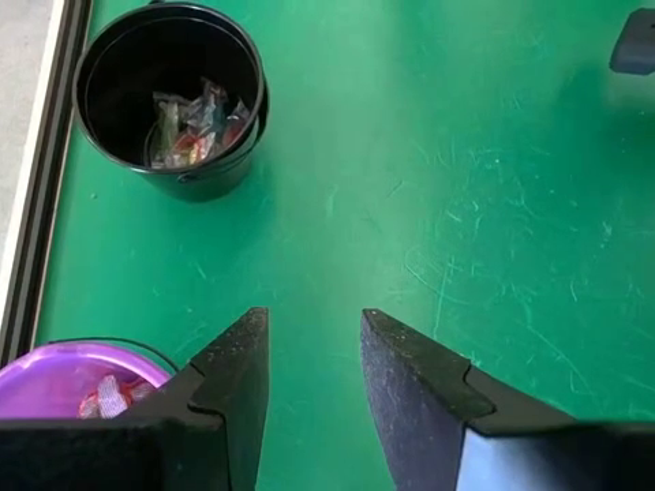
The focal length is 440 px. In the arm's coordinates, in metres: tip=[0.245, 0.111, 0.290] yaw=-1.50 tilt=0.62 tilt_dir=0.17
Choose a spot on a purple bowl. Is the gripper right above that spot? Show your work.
Purple bowl: at (41, 388)
Going straight down, the gripper lands at: (315, 359)
Error right in the image: about -0.185 m
Error up in the image: about -0.022 m
Image right, in the arm's axes = (cos(yaw), sin(yaw)) = (cos(-1.50), sin(-1.50)) = (0.071, -0.997)
Image up, in the arm's axes = (-sin(yaw), cos(yaw)) = (0.997, 0.071)
Move = error right * image right + error up * image up = -0.185 * (0.071, -0.997) + (-0.022) * (0.997, 0.071) = (-0.035, 0.183) m
New position = tip + move = (0.245, 0.111) + (-0.035, 0.183) = (0.210, 0.294) m
Length of the move = sqrt((-0.035)^2 + 0.183^2) = 0.186 m
Lined up (within 0.02 m)? 0.186 >= 0.02, so no
